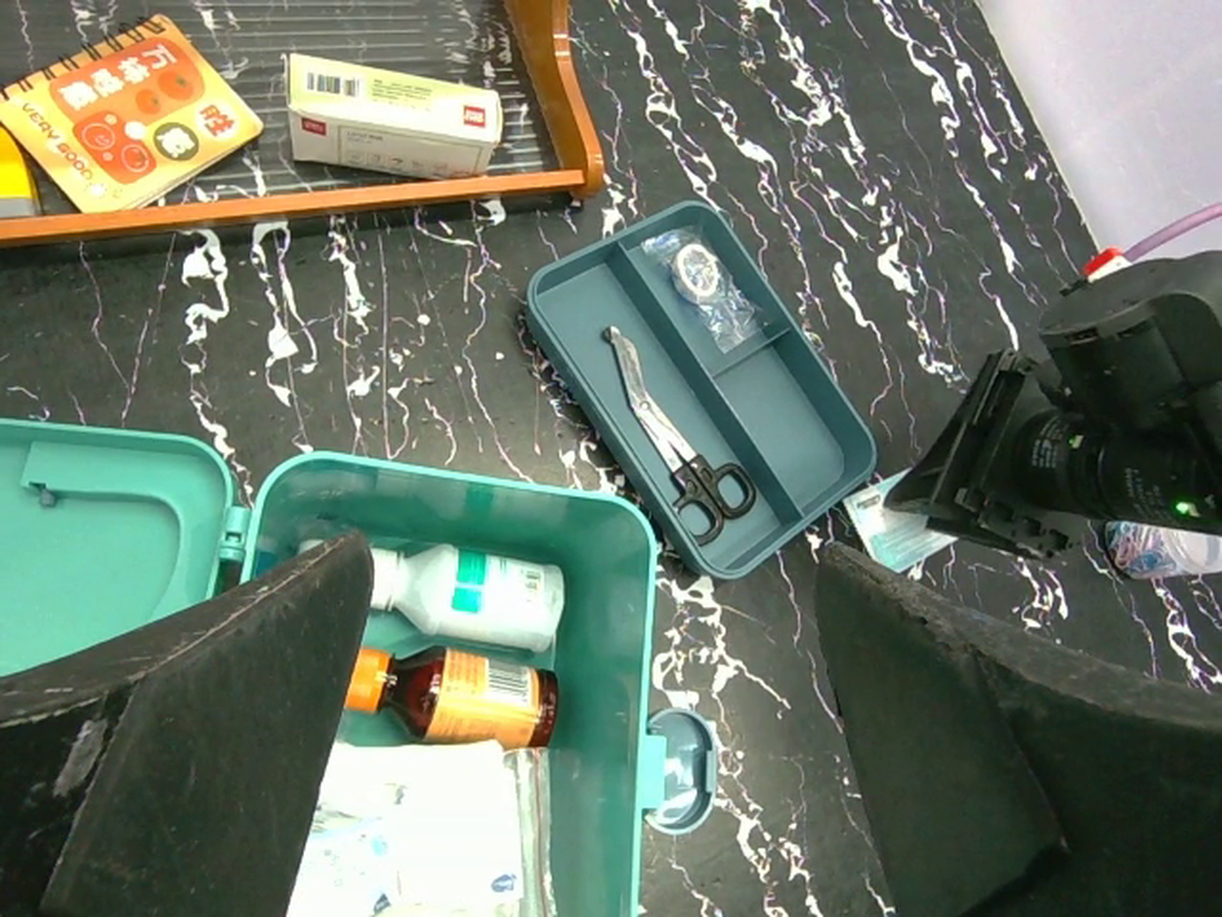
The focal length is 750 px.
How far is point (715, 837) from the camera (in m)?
0.414
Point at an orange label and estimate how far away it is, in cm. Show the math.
Pixel: (489, 698)
Edge pixels: (440, 695), (539, 717)
Size in the image = √((539 - 440)² + (717 - 695)²) = 101 px
Actual size ≈ 4.7 cm
Distance = focal length × actual size / size in the image = 750 × 4.7 / 101 = 34.9 cm
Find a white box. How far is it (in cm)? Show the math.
Pixel: (392, 123)
Edge pixels: (290, 105), (499, 136)
Size in the image = √((499 - 290)² + (136 - 105)²) = 211 px
Actual size ≈ 11.0 cm
Distance = focal length × actual size / size in the image = 750 × 11.0 / 211 = 39.1 cm
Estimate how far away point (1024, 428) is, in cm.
40.6
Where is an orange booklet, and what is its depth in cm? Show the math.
Pixel: (125, 119)
Edge pixels: (43, 167), (206, 64)
Size in the image = √((206 - 43)² + (167 - 64)²) = 193 px
Actual size ≈ 10.4 cm
Distance = focal length × actual size / size in the image = 750 × 10.4 / 193 = 40.4 cm
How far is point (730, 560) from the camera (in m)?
0.461
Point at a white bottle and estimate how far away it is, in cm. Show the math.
Pixel: (464, 593)
Edge pixels: (457, 636), (471, 551)
Size in the image = √((471 - 457)² + (636 - 551)²) = 86 px
Actual size ≈ 4.1 cm
Distance = focal length × actual size / size in the image = 750 × 4.1 / 86 = 35.8 cm
